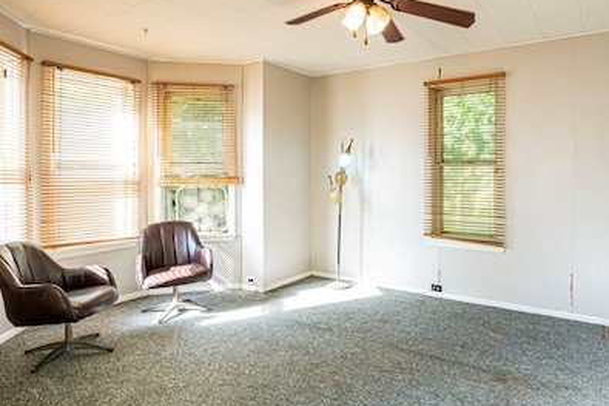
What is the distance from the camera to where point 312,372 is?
2894 millimetres

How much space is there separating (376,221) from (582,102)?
102 inches

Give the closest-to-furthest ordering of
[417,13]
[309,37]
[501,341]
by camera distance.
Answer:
[417,13]
[501,341]
[309,37]

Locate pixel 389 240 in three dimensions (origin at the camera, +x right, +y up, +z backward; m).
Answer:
(1.08, -0.45, -4.81)

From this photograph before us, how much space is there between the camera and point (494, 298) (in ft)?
13.1

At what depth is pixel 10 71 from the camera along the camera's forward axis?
3874 mm

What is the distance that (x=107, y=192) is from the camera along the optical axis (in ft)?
15.3

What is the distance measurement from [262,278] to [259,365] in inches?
72.6

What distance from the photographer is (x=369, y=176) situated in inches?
195

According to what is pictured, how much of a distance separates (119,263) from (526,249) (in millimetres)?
4338

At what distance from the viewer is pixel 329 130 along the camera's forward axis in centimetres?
529

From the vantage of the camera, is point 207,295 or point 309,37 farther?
point 207,295

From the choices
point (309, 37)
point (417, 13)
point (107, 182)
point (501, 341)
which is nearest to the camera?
point (417, 13)

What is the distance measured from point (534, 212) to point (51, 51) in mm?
4992

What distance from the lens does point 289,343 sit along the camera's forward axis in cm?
342

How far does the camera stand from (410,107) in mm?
4515

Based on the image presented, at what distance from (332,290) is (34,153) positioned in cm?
327

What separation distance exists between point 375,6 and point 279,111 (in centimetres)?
274

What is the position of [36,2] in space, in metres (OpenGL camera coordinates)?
(-2.05, 1.59, -3.46)

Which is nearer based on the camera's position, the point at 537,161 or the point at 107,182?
the point at 537,161

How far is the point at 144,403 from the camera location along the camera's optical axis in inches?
106

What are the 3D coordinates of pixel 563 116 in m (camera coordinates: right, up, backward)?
(2.53, 0.84, -3.45)
